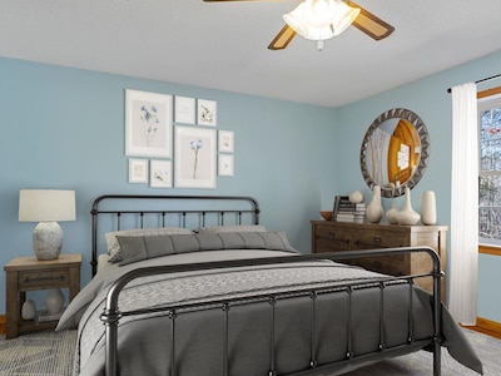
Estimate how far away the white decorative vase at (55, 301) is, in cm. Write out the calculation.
Endpoints: (54, 289), (54, 314)
Actual size ≈ 22.7 cm
Size in the image = 314 - 289 = 25 px
Focal length ≈ 380 px
Distance = focal length × actual size / size in the image = 380 × 22.7 / 25 = 345.0 cm
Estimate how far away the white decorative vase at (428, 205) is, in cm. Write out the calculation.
Endpoints: (427, 190), (429, 225)
Actual size ≈ 34.3 cm
Size in the image = √((429 - 427)² + (225 - 190)²) = 35 px
Distance = focal length × actual size / size in the image = 380 × 34.3 / 35 = 372.4 cm
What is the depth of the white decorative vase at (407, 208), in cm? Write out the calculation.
Endpoints: (405, 188), (419, 223)
Actual size ≈ 36.4 cm
Size in the image = √((419 - 405)² + (223 - 188)²) = 38 px
Distance = focal length × actual size / size in the image = 380 × 36.4 / 38 = 364.0 cm
